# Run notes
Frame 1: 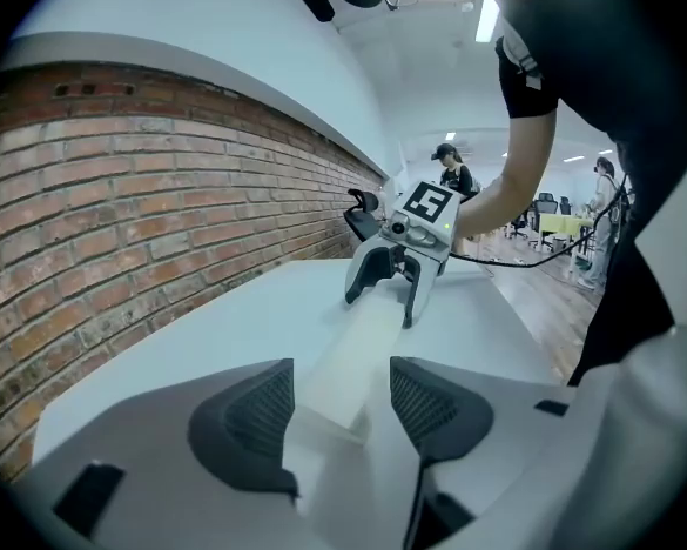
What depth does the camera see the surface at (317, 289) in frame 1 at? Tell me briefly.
37.4 centimeters from the camera.

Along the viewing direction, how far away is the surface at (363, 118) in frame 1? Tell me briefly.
Maybe 130.6 centimeters.

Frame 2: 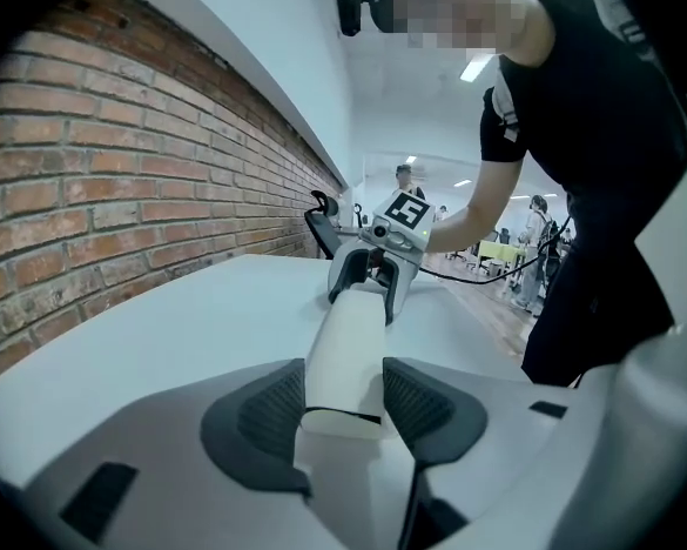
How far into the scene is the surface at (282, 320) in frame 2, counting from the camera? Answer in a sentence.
I'd estimate 22.0 centimeters.

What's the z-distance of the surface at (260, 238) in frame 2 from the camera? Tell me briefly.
About 79.3 centimeters.

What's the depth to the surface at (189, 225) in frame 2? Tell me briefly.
Maybe 41.2 centimeters.

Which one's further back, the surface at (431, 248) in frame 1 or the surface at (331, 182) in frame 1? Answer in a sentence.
The surface at (331, 182) in frame 1 is farther.

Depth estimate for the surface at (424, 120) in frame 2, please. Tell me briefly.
207.1 centimeters from the camera.

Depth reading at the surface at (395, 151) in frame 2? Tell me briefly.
240.9 centimeters.

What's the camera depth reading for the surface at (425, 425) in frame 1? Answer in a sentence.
It's about 6.1 centimeters away.

